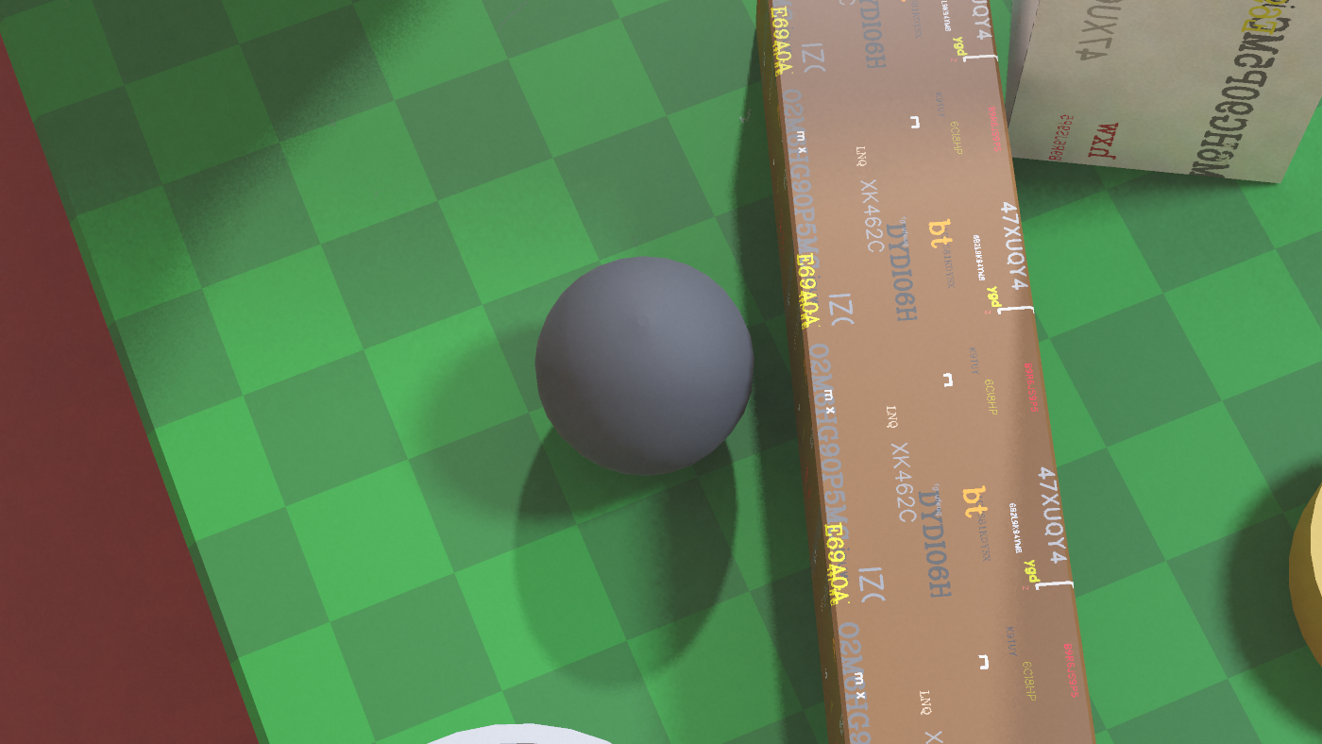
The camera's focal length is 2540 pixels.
Please tell me whether point column 33, row 732 or the ball at column 644, row 365 is farther from the camera. Tell me briefly.
The more distant is point column 33, row 732.
How far off is point column 1059, row 391 from whoever took this picture? A rough figure will do. Tell me briefly.
Roughly 52 cm.
Need the closer of point column 590, row 407 and point column 664, row 12 to the camera. Tell me briefly.
I'd say point column 590, row 407.
Quick one: depth of point column 860, row 198? A rough figure will do. Tell me briefly.
49 cm or so.
Need depth of point column 973, row 489 from the camera. A rough figure will do. Tell me briefly.
I'd estimate 47 cm.
Range to point column 344, row 542? A rough figure will do. Tell me briefly.
The camera is 50 cm from point column 344, row 542.
